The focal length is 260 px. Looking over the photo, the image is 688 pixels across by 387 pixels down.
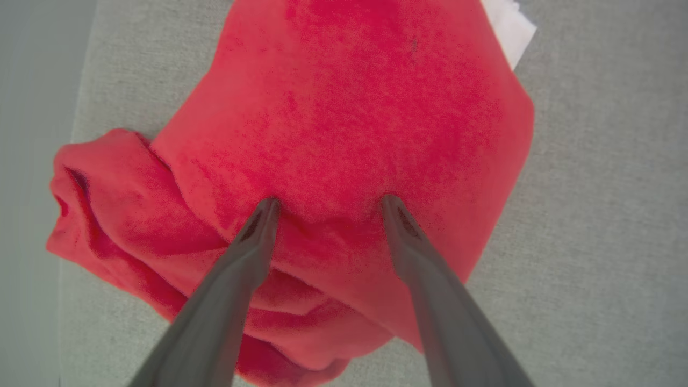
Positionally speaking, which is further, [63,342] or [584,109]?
[63,342]

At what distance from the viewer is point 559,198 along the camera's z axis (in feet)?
0.422

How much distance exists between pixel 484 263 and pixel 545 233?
3.4 centimetres

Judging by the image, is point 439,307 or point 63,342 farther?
point 63,342

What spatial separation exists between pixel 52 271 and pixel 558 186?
29.5 centimetres

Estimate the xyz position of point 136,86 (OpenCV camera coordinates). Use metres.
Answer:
(-0.112, -0.054, 0.140)

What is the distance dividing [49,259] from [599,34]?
338 mm

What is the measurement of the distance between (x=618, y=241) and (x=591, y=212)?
0.87 inches

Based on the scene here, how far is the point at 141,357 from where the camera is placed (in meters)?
0.151

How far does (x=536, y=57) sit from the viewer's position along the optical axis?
0.417 ft

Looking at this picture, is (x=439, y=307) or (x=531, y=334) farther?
(x=531, y=334)

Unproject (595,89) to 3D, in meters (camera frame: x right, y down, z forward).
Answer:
(0.128, -0.048, 0.126)

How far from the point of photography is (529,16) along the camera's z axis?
0.127 metres

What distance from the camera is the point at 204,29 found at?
0.136 meters

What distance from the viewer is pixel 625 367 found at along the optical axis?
0.132 meters

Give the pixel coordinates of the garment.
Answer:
[349, 107]

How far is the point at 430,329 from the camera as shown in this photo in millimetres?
63

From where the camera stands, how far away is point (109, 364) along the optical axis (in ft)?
0.507
